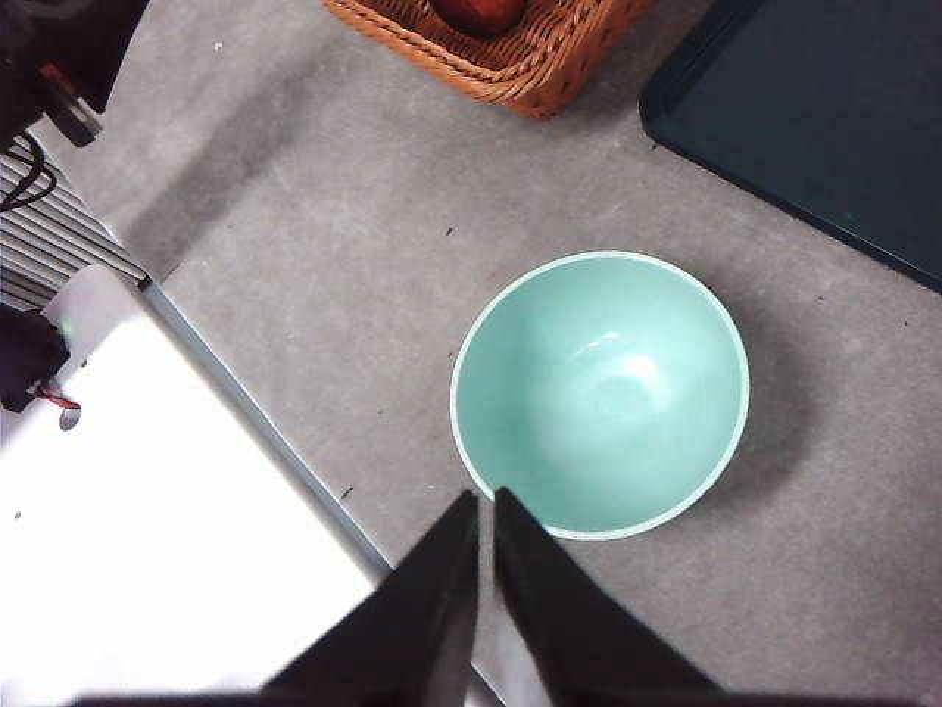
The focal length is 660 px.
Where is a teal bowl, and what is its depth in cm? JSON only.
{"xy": [599, 382], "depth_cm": 31.8}
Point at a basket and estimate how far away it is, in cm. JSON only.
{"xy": [532, 69], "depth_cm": 32.3}
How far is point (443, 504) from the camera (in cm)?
32.9
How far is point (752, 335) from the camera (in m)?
0.30
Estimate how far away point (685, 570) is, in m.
0.28
